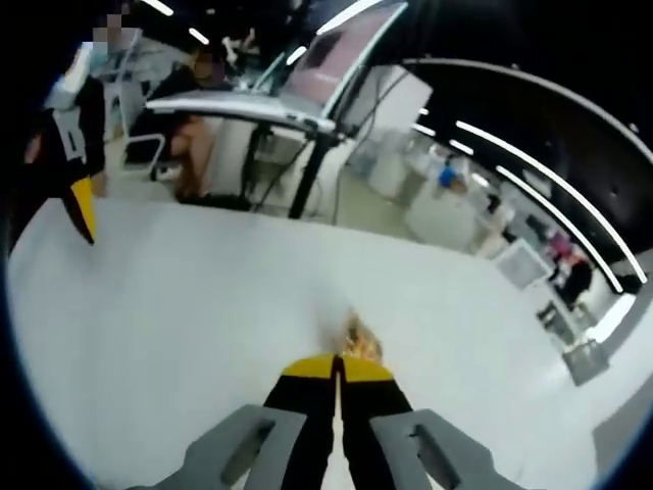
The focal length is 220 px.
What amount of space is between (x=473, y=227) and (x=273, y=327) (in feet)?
7.327

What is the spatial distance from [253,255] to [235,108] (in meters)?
0.184

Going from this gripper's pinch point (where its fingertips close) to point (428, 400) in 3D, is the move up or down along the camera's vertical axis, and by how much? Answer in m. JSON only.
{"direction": "down", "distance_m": 0.075}

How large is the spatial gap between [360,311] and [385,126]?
12.618 ft

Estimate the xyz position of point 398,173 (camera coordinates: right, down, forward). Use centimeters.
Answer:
(87.2, -120.3, 294.7)

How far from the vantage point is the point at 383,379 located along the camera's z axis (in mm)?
79

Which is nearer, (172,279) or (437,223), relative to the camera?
(172,279)

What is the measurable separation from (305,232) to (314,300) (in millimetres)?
113

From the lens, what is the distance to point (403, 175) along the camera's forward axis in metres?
2.897

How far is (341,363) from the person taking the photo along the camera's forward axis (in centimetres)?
10.2

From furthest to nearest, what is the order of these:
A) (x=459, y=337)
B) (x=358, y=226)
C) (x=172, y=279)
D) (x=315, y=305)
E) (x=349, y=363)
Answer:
(x=358, y=226) > (x=459, y=337) > (x=315, y=305) > (x=172, y=279) > (x=349, y=363)

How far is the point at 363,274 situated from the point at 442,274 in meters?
0.189

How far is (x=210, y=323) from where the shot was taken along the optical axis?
13.3 centimetres

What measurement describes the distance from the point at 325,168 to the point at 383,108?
233.8 centimetres

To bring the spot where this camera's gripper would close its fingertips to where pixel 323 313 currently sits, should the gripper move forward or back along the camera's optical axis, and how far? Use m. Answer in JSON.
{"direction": "forward", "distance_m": 0.062}

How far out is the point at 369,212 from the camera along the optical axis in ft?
8.019

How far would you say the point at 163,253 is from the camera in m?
0.153

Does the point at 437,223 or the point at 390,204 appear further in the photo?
the point at 390,204

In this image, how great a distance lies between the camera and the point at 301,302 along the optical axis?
0.188 metres

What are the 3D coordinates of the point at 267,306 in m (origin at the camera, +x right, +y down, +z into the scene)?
(-0.059, 0.043, 0.169)

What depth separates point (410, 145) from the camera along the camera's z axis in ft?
10.387

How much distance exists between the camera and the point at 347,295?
8.71 inches

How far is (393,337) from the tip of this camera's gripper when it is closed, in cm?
8.7

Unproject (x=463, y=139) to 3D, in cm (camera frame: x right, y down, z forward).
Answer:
(241.5, -224.0, 325.6)

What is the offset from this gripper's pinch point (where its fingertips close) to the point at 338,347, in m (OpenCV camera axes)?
(-0.012, 0.021, 0.039)

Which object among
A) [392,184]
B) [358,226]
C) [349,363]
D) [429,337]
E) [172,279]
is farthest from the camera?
[392,184]

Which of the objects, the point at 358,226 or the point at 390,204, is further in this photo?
the point at 390,204
